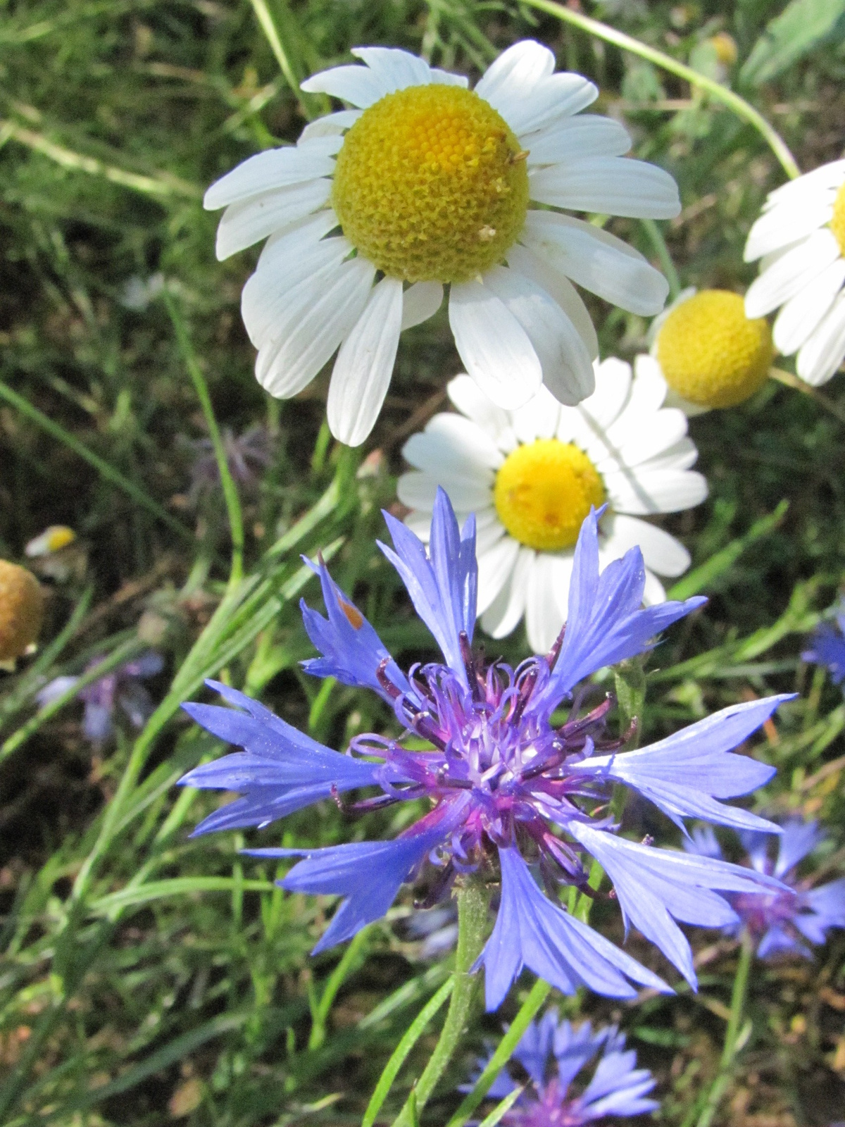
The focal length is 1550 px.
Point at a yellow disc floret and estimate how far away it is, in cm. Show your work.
Pixel: (431, 184)
Edges: (403, 91), (460, 281)
Size in pixels = sqrt((460 - 403)**2 + (281 - 91)**2) = 198 px
Physical size ~ 1.6 cm
Distance from the camera = focal length * physical size / size in pixels = 1550 * 1.6 / 198 = 12.5 cm
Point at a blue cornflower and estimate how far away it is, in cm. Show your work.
Pixel: (501, 770)
Edges: (213, 685), (777, 882)
Size in pixels = sqrt((777 - 213)**2 + (882 - 685)**2) = 597 px
Physical size ~ 4.2 cm
Distance from the camera = focal length * physical size / size in pixels = 1550 * 4.2 / 597 = 10.9 cm
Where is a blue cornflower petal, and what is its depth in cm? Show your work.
Pixel: (698, 766)
Edges: (574, 771), (774, 769)
Size in pixels = sqrt((774 - 574)**2 + (771 - 769)**2) = 200 px
Physical size ~ 1.4 cm
Distance from the camera = focal length * physical size / size in pixels = 1550 * 1.4 / 200 = 10.8 cm
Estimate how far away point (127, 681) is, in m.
0.17
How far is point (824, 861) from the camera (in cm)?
17.2
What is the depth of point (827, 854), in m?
0.17
